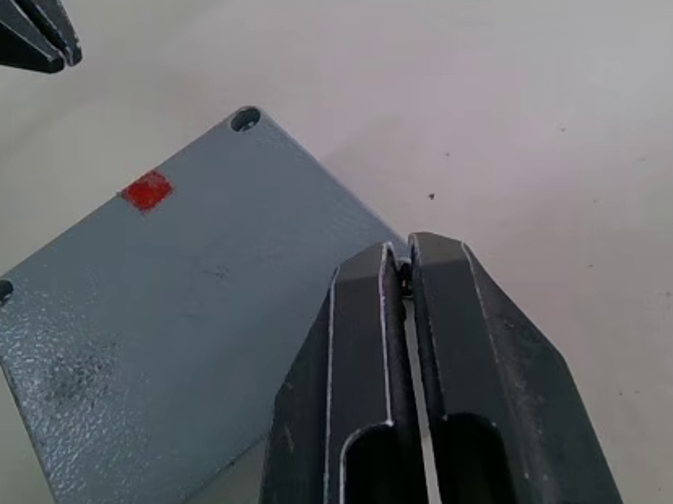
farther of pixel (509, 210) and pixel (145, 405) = pixel (509, 210)
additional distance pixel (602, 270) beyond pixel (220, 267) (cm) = 4
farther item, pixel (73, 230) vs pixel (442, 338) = pixel (73, 230)
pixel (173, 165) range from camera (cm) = 14
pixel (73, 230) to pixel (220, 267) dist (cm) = 4
